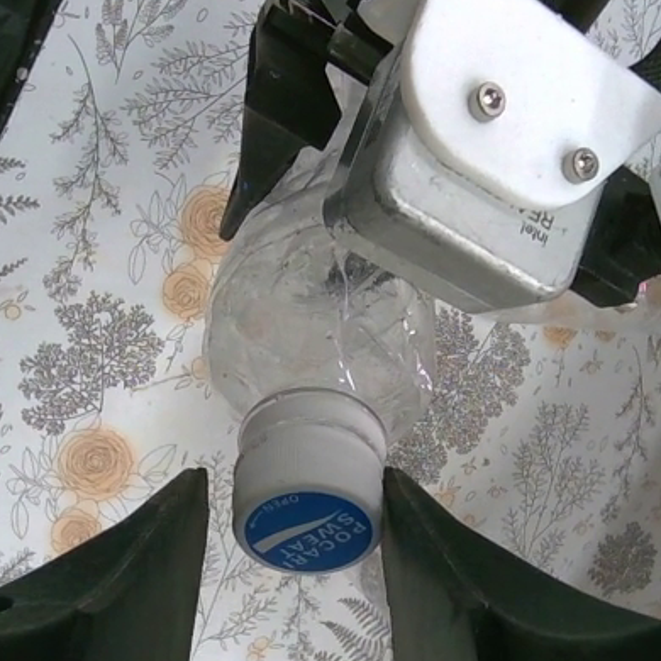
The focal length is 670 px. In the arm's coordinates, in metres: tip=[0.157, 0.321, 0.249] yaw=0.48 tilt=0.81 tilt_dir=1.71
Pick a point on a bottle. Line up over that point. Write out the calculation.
Bottle: at (319, 341)
Spot straight below the gripper: (292, 484)
Gap right in the picture ≈ 0.007 m
Gap up in the picture ≈ 0.031 m
Picture right, in the arm's axes = (cos(yaw), sin(yaw)) = (cos(0.48), sin(0.48)) = (0.887, 0.462)
Picture up, in the arm's axes = (-sin(yaw), cos(yaw)) = (-0.462, 0.887)
Move = gap right × picture right + gap up × picture up = 0.007 × (0.887, 0.462) + 0.031 × (-0.462, 0.887) = (-0.008, 0.031) m
New position = tip + move = (0.157, 0.321) + (-0.008, 0.031) = (0.149, 0.352) m
Length of the move = √((-0.008)² + 0.031²) = 0.032 m
Already lined up (within 0.02 m)? 0.032 ≥ 0.02, so no
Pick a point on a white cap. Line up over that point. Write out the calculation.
White cap: at (311, 443)
Spot straight below the gripper: (292, 484)
Gap right in the picture ≈ -0.002 m
Gap up in the picture ≈ 0.013 m
Picture right, in the arm's axes = (cos(yaw), sin(yaw)) = (cos(0.48), sin(0.48)) = (0.887, 0.462)
Picture up, in the arm's axes = (-sin(yaw), cos(yaw)) = (-0.462, 0.887)
Move = gap right × picture right + gap up × picture up = -0.002 × (0.887, 0.462) + 0.013 × (-0.462, 0.887) = (-0.008, 0.011) m
New position = tip + move = (0.157, 0.321) + (-0.008, 0.011) = (0.149, 0.332) m
Length of the move = √((-0.008)² + 0.011²) = 0.014 m
Already lined up (within 0.02 m)? 0.014 < 0.02, so yes
